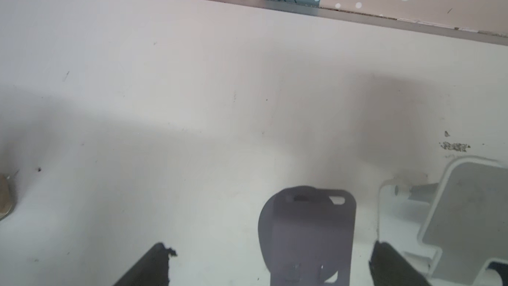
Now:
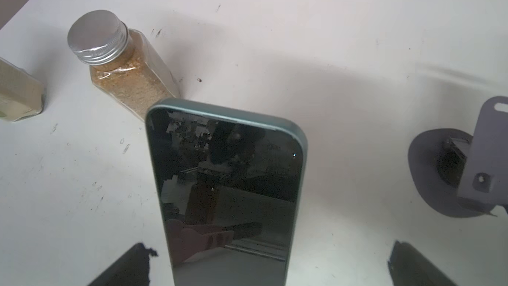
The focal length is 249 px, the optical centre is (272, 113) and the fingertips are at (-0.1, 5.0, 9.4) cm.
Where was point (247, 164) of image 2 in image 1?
out of view
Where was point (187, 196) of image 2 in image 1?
out of view
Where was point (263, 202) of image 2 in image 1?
out of view
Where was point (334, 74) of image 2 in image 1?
[187, 140]
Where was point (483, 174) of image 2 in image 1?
[294, 263]
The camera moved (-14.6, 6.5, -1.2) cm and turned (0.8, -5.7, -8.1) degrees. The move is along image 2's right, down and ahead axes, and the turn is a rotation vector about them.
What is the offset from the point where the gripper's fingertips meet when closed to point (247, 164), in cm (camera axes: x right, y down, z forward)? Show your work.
Match in image 1: out of view, so can't triangulate
Depth by eye ≈ 10.4 cm
Right of the camera = (x - centre x) * depth / focal length = (247 - 272) * 10.4 / 249 = -1.0 cm
Down from the camera = (y - centre y) * depth / focal length = (164 - 113) * 10.4 / 249 = 2.1 cm
From the fingertips = (right, down, depth) - fingertips = (-1.0, 2.1, 10.4) - (-0.1, 5.0, 9.4) = (-0.9, -2.9, 1.0) cm
Between the fingers? no
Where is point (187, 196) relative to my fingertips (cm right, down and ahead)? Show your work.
Match in image 1: out of view, so can't triangulate
Depth by eye ≈ 12.1 cm
Right of the camera ≈ -4.1 cm
Down from the camera ≈ 3.8 cm
From the fingertips = (right, down, depth) - fingertips = (-4.1, 3.8, 12.1) - (-0.1, 5.0, 9.4) = (-4.0, -1.2, 2.7) cm
Between the fingers? no
